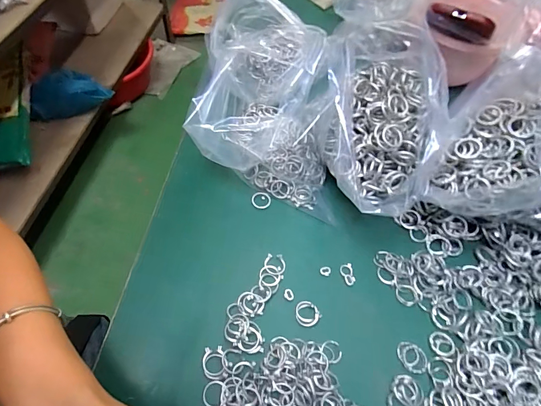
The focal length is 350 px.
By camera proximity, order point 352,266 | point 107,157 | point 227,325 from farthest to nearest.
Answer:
point 107,157
point 352,266
point 227,325

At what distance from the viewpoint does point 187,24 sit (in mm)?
1809

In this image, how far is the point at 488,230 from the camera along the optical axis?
39.5cm

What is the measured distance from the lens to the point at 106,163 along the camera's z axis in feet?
4.30

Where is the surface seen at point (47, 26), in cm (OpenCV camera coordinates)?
(-83.4, -65.8, 124.7)

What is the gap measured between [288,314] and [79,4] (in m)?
1.52

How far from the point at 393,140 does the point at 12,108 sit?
44.21 inches

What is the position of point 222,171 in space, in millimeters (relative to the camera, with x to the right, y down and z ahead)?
(-60, -38, 428)

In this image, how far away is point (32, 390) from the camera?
0.22 metres

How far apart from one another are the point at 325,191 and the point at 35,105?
1.09 metres

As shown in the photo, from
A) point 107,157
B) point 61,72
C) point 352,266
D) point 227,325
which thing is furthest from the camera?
point 107,157

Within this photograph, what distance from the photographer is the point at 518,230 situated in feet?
1.29

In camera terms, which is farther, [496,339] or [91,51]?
[91,51]

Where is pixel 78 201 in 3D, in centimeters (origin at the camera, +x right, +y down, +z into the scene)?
(-69.3, -0.7, 121.4)

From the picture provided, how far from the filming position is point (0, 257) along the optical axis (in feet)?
0.89

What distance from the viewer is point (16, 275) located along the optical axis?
0.27 m

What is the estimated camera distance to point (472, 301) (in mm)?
372

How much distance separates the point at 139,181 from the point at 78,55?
23.00 inches

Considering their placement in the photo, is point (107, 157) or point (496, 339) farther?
point (107, 157)

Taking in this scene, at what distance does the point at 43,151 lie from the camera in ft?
3.31

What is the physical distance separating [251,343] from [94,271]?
963mm

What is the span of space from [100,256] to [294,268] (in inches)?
37.94
